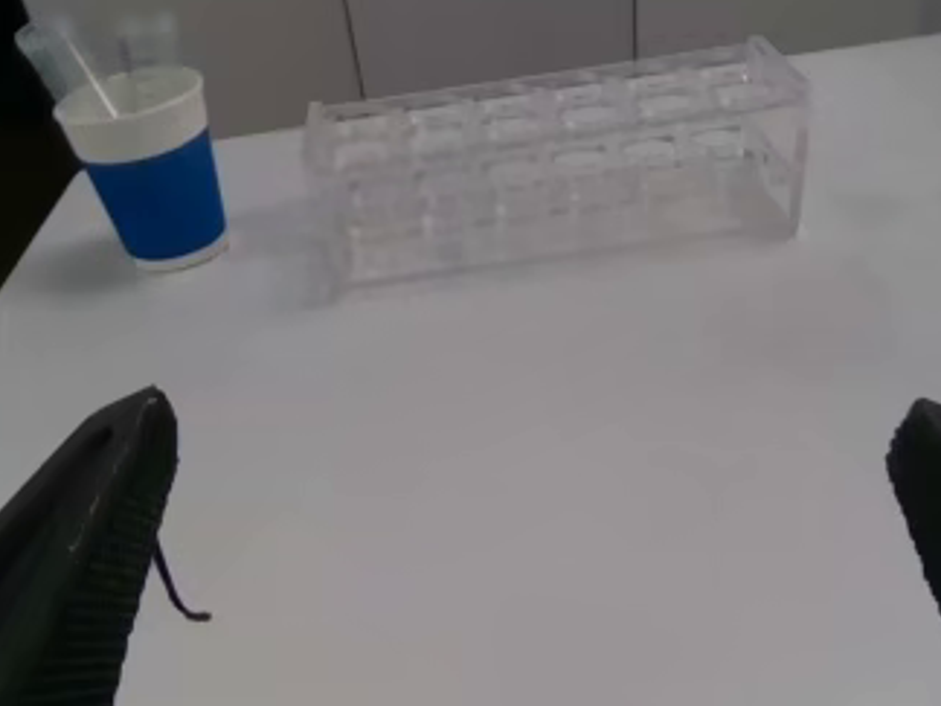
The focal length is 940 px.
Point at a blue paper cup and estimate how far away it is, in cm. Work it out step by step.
Location: (149, 158)
Edges: (123, 77), (171, 269)
Span in the image = √((171 - 123)² + (269 - 77)²) = 198 px
Real span ≈ 10.2 cm
Depth = focal length · real span / span in the image = 940 · 10.2 / 198 = 48.4 cm
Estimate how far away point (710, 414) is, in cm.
37.4
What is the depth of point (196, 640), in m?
0.32
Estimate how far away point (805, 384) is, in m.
0.38
